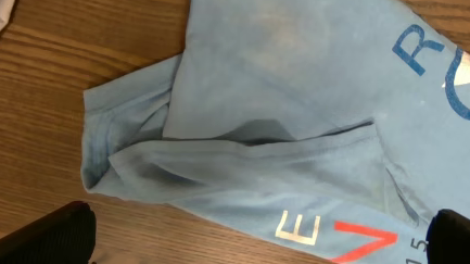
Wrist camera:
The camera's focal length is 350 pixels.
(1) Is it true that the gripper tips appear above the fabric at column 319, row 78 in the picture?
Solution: No.
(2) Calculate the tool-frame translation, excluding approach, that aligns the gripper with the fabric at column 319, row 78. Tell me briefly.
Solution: Go 4.2 cm to the right and 3.1 cm down.
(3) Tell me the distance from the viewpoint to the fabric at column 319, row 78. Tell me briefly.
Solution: Somewhere near 26.3 cm.
